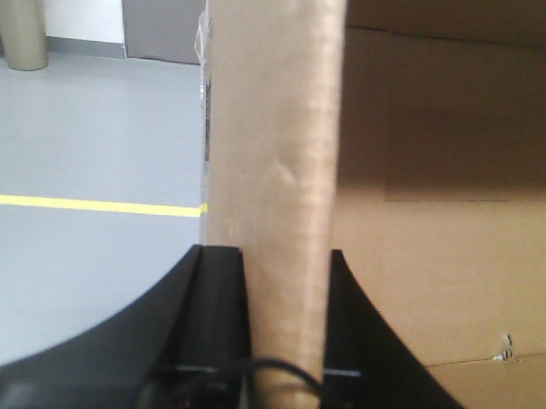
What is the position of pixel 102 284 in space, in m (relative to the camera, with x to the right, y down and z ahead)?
(-0.487, 0.228, 1.288)

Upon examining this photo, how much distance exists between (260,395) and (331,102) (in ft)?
0.182

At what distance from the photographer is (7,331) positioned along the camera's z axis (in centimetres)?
114.0

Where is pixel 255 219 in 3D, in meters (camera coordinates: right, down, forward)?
(-0.004, 0.004, 0.107)

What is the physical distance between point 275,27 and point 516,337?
14.73 inches

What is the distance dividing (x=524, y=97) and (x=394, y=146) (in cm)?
12.9

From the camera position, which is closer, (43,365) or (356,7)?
(43,365)

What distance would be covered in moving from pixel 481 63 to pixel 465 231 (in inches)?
5.30

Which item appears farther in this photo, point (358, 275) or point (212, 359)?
point (358, 275)

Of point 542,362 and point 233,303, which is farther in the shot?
point 542,362

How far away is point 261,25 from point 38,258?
1287mm

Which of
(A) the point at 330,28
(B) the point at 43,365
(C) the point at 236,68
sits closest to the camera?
(B) the point at 43,365

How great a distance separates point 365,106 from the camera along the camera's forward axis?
0.337 m

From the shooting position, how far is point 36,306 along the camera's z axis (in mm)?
1187

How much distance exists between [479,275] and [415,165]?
103 millimetres

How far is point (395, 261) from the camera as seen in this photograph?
348mm

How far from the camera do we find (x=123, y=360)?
6.6 centimetres

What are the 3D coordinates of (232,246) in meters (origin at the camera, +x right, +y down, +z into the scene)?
(-0.011, 0.011, 0.124)

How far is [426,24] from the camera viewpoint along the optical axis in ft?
0.986

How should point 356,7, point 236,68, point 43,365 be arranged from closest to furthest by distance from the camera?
1. point 43,365
2. point 236,68
3. point 356,7

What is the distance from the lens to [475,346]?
1.215 feet

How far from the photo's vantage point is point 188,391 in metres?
0.073

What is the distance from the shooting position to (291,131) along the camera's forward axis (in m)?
0.090
